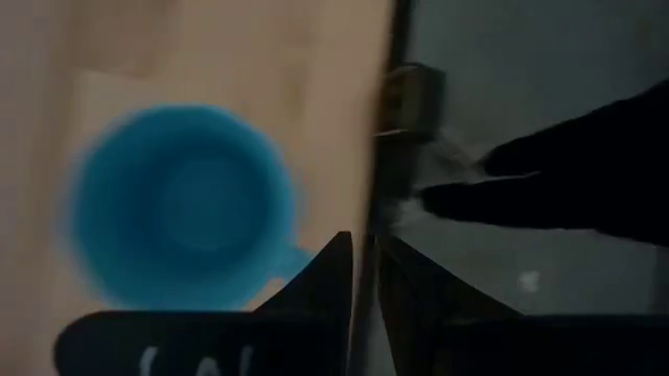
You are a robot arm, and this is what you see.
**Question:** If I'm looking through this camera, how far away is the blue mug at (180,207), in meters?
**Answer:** 0.218 m

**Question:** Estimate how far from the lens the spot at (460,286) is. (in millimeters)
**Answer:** 69 mm

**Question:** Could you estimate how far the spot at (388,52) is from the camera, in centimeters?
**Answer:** 26.1 cm

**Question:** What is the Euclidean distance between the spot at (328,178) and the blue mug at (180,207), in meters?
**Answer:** 0.102 m

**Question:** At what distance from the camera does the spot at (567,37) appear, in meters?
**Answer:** 1.185 m

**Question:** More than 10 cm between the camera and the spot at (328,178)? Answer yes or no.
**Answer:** Yes

